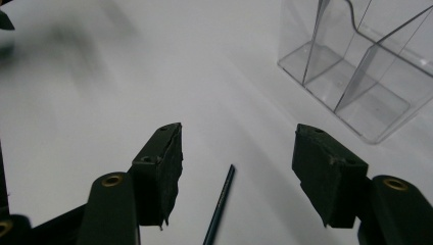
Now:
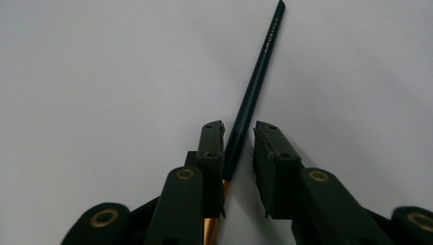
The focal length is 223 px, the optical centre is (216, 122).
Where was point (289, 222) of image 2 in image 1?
on the gripper
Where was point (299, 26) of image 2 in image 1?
[244, 182]
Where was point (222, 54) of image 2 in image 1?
[192, 203]
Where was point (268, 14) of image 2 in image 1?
[224, 173]
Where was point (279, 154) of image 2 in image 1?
on the gripper
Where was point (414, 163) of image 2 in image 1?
out of view
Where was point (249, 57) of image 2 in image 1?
[210, 206]
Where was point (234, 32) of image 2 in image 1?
[201, 185]
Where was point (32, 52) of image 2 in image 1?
[69, 194]
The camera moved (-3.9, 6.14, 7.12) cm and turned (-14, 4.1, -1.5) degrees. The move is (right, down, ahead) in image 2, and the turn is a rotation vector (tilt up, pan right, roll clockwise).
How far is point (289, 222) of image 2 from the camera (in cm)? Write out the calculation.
Same point in image 1: it moves with the camera, so can't triangulate
Depth ≈ 10.4 cm
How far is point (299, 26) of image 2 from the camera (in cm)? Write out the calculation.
Same point in image 1: (244, 182)
Lens distortion: small
Without the rotation = (244, 182) rotated by (14, -4.1, 1.5) degrees = (226, 126)
Disparity in y = 126 - 26 = 100 px
Pixels from centre = 126 - 122 = 4 px
Depth = (focal length * move down - pixels from centre * move ahead) / disparity = (223 * 6.14 - 4 * 7.12) / 100 = (1369.22 - 28.48) / 100 = 1340.74 / 100 = 13.4 cm
